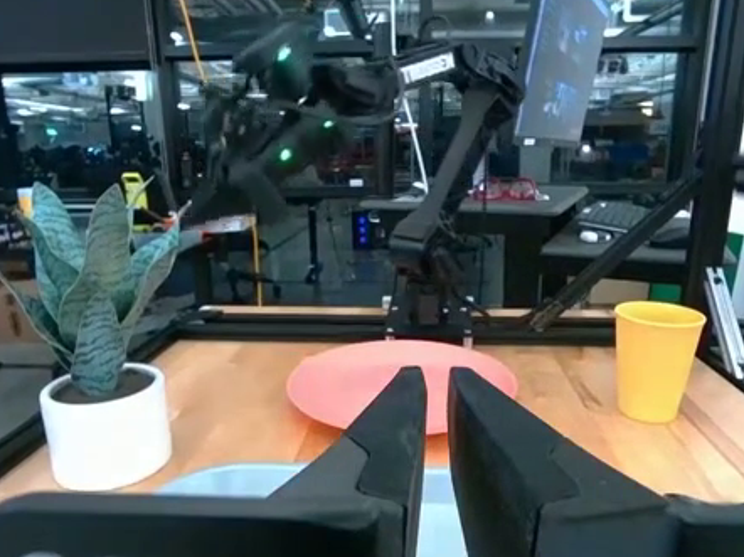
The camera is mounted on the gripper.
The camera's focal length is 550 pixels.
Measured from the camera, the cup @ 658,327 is fifty-one centimetres away.
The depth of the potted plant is forty-five centimetres.
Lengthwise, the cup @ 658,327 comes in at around thirteen centimetres.
